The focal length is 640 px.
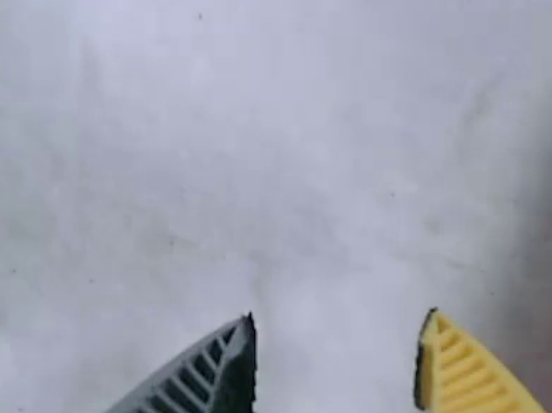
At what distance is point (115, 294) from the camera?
153mm

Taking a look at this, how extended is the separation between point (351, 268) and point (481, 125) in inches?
1.82

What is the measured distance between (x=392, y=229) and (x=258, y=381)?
1.90 inches

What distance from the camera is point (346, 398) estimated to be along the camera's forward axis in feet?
0.49

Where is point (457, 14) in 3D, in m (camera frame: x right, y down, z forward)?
(0.043, -0.045, 0.154)

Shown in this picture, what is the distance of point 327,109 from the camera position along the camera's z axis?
0.504 feet

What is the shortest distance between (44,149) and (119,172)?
18mm

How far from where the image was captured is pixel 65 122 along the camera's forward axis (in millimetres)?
156

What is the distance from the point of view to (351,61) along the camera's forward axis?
0.505ft

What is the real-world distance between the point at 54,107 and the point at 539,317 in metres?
0.13

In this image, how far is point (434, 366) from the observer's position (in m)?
0.12

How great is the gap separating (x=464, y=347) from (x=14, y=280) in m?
0.10

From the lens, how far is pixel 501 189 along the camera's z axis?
0.15 m

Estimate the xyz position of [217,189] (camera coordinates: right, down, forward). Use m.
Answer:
(-0.014, -0.004, 0.154)

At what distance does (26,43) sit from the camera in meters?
0.16

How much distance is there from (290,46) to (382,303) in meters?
0.07

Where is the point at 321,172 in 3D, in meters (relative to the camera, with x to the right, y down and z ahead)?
(0.011, -0.008, 0.153)

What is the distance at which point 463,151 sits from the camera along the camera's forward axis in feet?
0.50
